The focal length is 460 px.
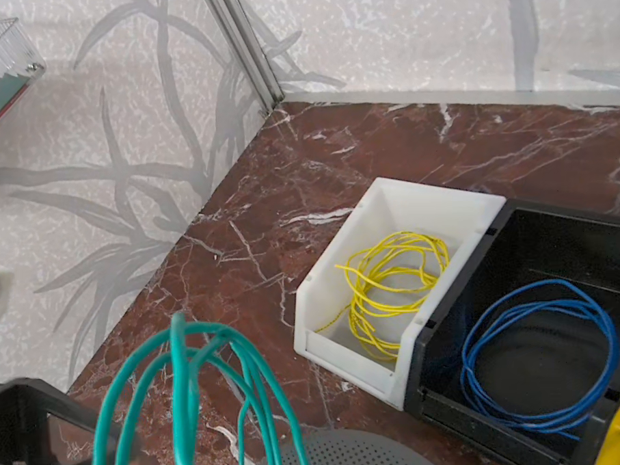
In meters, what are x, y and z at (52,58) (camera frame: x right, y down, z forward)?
(-0.348, -0.226, 0.592)

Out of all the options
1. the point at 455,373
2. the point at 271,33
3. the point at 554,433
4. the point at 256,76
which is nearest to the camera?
the point at 554,433

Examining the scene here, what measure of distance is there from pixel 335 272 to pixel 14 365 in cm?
51.1

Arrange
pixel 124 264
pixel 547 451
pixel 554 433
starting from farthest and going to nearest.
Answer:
pixel 124 264 > pixel 554 433 > pixel 547 451

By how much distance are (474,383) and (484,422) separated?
2.04 inches

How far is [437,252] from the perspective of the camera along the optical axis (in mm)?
493

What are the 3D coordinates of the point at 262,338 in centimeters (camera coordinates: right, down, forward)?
(-5.8, 12.0, 55.3)

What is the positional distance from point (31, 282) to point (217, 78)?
0.443 m

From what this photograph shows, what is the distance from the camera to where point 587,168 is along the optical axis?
54.3 cm

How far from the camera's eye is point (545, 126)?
23.38 inches

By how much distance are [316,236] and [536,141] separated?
0.780ft

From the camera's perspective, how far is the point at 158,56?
0.718 meters

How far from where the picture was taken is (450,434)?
0.423 meters

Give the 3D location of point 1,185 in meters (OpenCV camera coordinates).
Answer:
(-0.421, -0.067, 0.562)

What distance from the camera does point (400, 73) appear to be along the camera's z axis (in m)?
0.735

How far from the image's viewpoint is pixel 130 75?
0.687 m

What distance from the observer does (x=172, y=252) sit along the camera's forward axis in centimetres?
71.9

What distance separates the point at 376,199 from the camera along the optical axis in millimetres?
518

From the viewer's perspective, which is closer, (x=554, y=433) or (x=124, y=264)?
(x=554, y=433)

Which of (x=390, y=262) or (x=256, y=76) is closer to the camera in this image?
(x=390, y=262)

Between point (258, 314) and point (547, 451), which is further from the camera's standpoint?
point (258, 314)

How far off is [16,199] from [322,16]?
498 millimetres

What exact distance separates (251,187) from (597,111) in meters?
0.398
